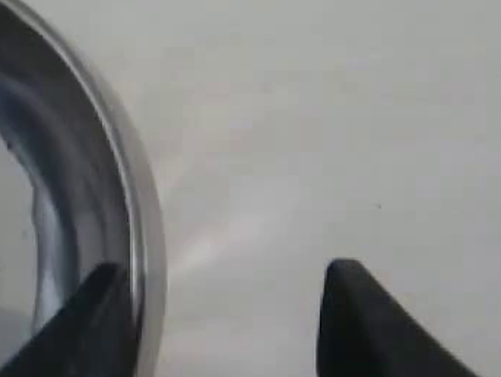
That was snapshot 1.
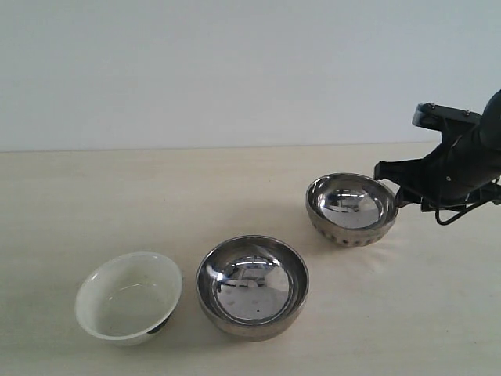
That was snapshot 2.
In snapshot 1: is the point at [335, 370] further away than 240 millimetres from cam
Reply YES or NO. NO
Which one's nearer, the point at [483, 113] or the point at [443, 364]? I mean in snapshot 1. The point at [443, 364]
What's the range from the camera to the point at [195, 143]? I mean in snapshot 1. 199 millimetres
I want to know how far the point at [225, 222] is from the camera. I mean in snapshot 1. 196 millimetres
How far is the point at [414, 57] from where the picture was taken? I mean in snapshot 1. 192 millimetres
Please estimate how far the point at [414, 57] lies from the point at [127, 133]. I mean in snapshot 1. 80 millimetres
